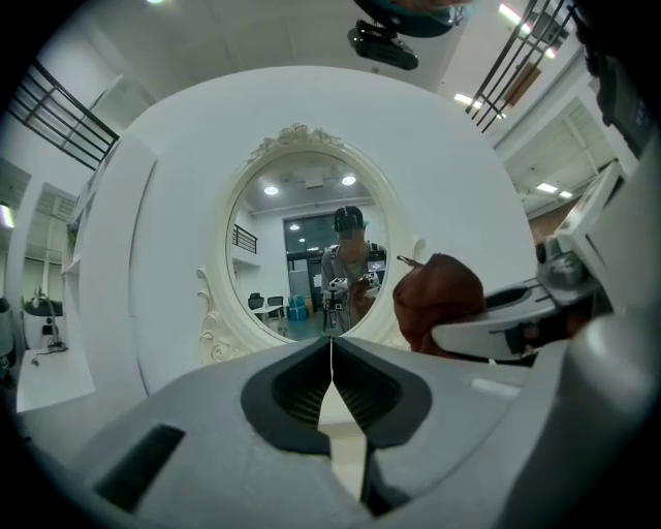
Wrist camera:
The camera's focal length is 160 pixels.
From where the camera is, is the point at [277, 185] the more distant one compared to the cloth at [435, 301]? Yes
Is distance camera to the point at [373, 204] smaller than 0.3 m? No
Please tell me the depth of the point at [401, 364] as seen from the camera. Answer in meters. Approx. 0.06 m
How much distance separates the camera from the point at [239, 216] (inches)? Approx. 17 in
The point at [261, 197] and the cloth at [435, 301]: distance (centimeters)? Approx. 51 cm
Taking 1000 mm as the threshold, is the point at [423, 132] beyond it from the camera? No
